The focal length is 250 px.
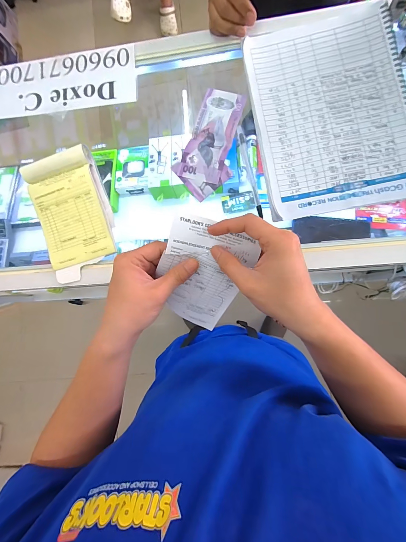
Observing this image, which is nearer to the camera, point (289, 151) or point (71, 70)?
point (289, 151)

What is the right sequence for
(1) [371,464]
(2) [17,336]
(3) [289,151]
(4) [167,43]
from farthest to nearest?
(2) [17,336] → (4) [167,43] → (3) [289,151] → (1) [371,464]

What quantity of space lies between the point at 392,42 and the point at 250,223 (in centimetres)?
38.3

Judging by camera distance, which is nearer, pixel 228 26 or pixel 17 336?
pixel 228 26

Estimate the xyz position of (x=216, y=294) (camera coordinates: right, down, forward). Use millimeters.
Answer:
(17, 31, 325)

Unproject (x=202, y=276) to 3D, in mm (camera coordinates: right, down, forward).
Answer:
(0, 7, 311)

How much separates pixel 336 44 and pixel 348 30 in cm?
2.7

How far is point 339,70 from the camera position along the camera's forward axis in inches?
14.82

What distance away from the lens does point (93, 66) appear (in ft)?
1.417

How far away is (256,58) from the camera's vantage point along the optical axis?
39.0cm

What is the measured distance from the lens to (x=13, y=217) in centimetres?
69.2

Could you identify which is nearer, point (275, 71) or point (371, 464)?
point (371, 464)

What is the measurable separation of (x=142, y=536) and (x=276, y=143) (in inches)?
17.45

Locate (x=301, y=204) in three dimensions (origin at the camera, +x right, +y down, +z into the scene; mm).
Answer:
(141, -96, 361)

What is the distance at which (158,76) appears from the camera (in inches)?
25.48

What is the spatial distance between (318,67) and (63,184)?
428 mm

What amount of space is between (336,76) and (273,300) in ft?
1.203

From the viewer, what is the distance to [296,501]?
0.559 feet

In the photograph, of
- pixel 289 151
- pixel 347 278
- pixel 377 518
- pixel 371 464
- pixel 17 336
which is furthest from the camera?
pixel 17 336

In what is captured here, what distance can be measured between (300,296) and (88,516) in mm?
240

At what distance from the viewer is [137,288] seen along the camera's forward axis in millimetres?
273

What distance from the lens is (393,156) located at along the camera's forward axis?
354 mm

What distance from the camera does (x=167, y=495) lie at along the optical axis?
0.181 meters
